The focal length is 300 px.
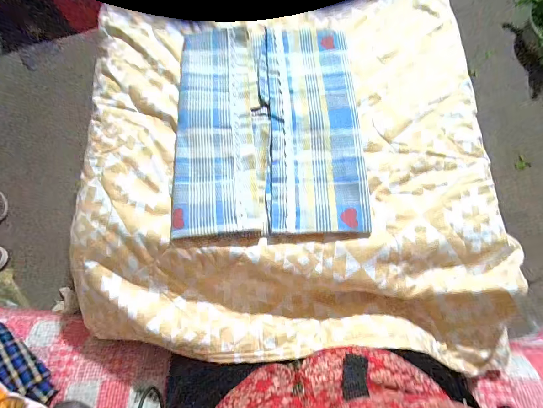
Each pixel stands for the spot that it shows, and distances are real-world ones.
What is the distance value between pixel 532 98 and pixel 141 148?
1359 millimetres

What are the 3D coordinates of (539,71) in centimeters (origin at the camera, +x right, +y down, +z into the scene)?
(94.9, -47.0, 104.8)

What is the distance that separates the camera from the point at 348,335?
1.303 ft

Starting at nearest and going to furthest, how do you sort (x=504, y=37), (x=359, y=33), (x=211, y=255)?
(x=211, y=255) < (x=359, y=33) < (x=504, y=37)

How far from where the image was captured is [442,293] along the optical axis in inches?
15.83

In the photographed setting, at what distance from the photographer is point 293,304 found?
0.448m

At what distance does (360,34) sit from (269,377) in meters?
0.545

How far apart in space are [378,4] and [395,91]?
180 mm

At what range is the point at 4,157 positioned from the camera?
103.5 centimetres

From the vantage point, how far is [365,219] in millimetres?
403

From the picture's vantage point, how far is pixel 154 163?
17.44 inches

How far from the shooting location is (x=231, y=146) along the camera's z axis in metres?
0.442

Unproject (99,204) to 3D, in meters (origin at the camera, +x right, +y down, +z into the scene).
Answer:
(-0.244, 0.000, 0.420)

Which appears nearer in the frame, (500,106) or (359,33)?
(359,33)

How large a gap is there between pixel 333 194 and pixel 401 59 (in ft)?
0.892

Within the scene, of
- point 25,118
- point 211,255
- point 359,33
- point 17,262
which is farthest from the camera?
point 25,118

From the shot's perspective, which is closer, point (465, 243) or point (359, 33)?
point (465, 243)

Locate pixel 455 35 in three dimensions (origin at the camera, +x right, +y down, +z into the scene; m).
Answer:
(0.315, -0.289, 0.508)

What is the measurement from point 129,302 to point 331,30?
54.0cm

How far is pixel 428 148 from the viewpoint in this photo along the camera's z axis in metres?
0.442

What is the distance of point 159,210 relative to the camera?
41.9cm

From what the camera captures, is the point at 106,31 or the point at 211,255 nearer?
the point at 211,255

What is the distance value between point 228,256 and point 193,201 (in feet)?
0.295
